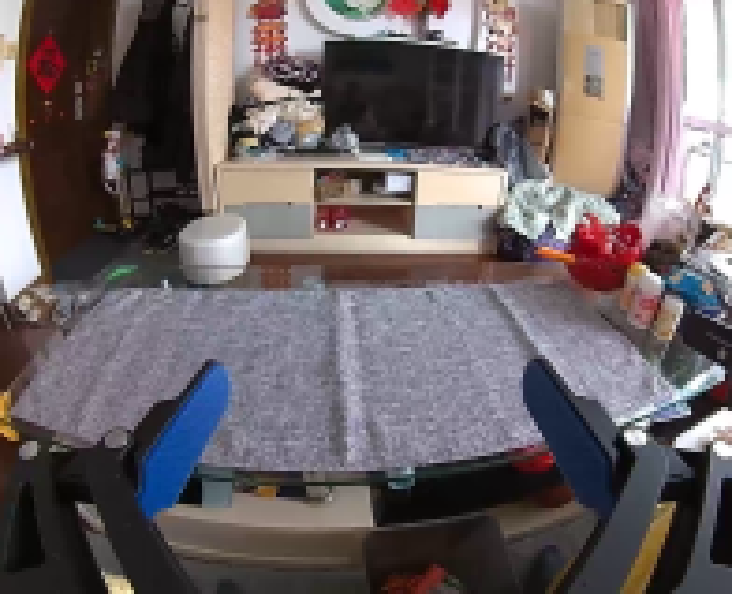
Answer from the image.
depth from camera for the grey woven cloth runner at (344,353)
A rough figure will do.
About 53 cm.
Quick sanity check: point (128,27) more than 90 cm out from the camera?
Yes.
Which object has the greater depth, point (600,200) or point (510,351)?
Point (600,200).
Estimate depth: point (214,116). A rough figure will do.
About 150 cm.
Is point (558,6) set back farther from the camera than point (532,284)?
Yes.
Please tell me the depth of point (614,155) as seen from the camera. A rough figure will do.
About 161 cm.
